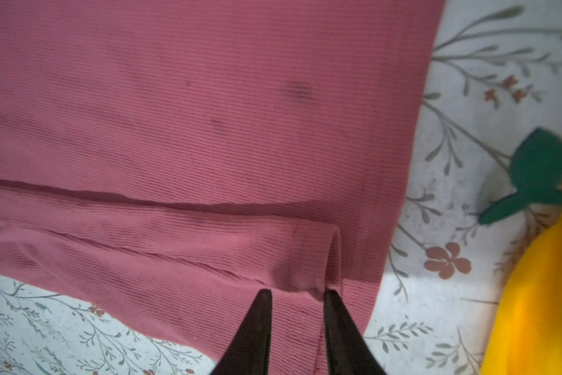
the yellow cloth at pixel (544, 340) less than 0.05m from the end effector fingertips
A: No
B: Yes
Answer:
A: No
